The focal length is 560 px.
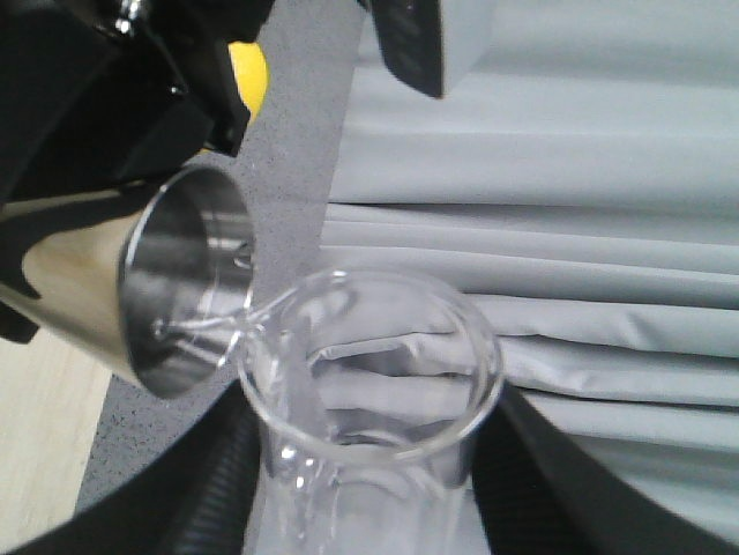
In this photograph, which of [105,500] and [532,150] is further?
[532,150]

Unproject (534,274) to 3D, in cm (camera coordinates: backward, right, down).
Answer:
(-59.2, 16.7, 1.0)

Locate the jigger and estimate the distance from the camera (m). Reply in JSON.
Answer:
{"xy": [173, 288], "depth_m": 0.112}

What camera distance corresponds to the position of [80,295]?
0.310ft

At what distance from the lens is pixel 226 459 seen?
0.087 metres

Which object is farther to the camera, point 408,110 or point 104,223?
point 408,110

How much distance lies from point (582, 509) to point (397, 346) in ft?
0.221

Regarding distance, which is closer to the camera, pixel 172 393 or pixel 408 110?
pixel 172 393

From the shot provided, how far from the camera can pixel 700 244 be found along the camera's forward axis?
572 mm

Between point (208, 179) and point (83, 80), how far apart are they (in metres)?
0.032

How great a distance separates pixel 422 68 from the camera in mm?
136

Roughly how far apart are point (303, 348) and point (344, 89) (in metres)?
0.622

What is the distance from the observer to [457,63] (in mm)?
133

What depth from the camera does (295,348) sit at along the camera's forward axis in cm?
12.1

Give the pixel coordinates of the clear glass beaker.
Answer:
(371, 371)

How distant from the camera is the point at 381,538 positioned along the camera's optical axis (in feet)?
0.399

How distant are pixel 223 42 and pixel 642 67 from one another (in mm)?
673

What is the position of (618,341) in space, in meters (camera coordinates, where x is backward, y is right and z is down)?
(-0.561, 0.241, 0.075)

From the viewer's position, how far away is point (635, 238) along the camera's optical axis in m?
0.588
